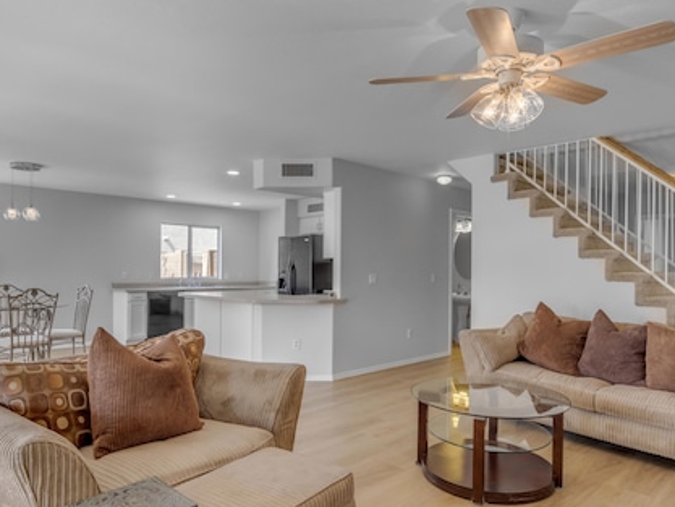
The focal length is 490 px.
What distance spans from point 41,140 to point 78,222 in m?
3.35

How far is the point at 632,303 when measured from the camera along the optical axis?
13.5 feet

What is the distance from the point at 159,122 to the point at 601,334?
379 centimetres

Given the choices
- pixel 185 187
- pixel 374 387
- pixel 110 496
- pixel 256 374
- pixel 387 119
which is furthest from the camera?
pixel 185 187

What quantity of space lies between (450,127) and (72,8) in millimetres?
2799

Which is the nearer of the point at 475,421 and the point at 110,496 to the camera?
the point at 110,496

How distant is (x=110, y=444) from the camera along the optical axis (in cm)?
207

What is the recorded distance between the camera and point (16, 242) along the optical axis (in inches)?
280

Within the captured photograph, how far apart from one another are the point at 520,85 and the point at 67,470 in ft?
7.87

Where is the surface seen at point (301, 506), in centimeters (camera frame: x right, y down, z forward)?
(-12, 88, 171)

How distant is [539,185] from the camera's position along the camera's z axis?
493 cm

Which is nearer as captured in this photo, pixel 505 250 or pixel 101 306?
pixel 505 250

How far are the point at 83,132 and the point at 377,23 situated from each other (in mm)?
3159

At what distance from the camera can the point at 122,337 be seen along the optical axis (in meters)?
7.61

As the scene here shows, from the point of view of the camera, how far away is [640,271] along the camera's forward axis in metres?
4.22

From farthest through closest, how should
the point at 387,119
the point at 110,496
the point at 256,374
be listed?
the point at 387,119 > the point at 256,374 > the point at 110,496

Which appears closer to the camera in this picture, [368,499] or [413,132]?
[368,499]

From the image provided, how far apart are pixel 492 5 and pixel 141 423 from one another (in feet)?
7.74

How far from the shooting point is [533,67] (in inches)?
87.2

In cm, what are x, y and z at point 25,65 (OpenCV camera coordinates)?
(-180, -109, 293)

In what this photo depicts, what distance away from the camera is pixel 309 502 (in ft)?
5.72

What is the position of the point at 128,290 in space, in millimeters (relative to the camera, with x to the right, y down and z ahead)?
(-3168, 572, 7602)

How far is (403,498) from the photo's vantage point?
2576 mm
